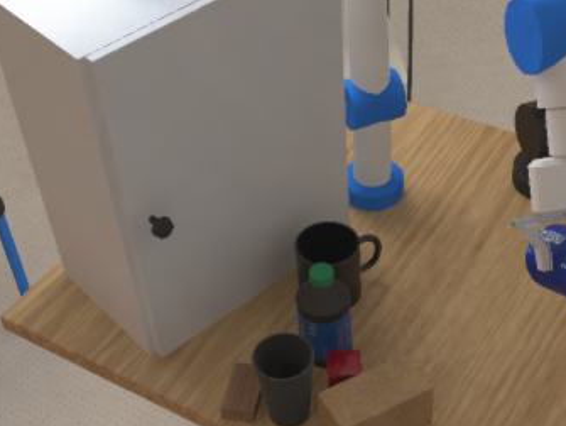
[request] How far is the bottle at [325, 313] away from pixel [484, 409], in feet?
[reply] 0.8 feet.
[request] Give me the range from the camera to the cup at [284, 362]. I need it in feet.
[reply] 4.2 feet.
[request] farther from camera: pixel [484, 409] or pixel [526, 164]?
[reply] Pixel [526, 164].
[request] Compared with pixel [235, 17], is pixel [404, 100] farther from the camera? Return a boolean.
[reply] True
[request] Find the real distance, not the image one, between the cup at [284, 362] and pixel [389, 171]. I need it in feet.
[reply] 1.3 feet.
